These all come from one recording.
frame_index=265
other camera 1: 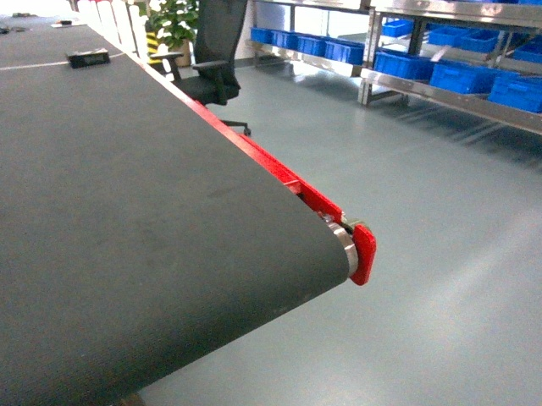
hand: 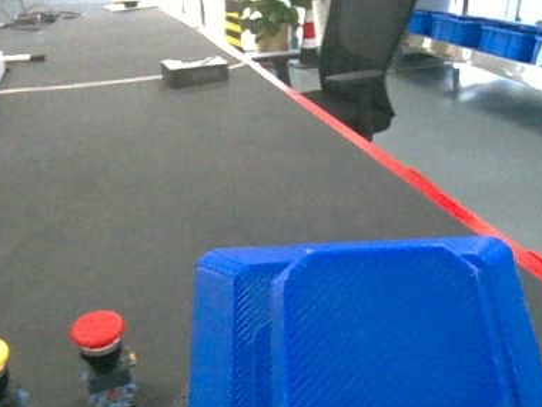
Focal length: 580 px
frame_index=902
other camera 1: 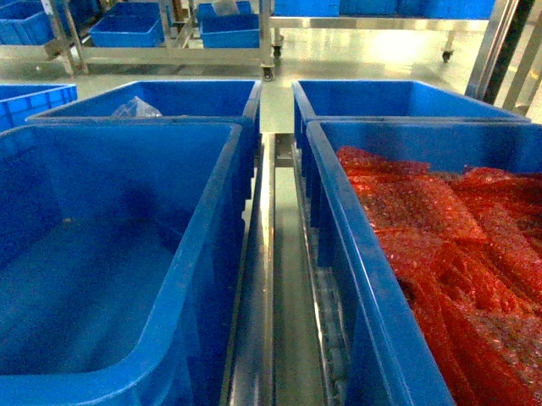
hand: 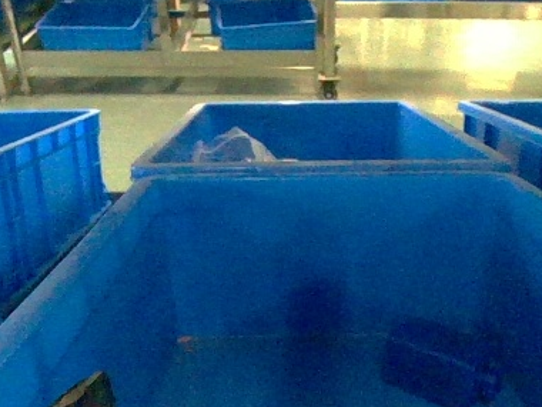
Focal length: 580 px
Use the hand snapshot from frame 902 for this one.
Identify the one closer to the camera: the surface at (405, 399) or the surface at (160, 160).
the surface at (405, 399)
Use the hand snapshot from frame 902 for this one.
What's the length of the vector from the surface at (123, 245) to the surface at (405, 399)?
0.24 m
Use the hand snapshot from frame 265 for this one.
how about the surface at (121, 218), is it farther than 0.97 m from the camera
no
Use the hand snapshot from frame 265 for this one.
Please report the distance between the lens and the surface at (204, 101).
1.22 m
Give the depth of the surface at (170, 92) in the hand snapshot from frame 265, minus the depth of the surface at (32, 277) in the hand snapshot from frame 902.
0.60 m
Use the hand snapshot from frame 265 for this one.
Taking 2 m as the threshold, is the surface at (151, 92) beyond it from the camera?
no
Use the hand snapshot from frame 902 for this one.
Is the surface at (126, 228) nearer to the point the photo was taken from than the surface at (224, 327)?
yes
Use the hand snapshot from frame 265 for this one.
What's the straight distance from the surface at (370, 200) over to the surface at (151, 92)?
0.68 m
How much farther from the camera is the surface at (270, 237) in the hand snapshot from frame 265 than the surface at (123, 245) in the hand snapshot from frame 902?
0.32 m
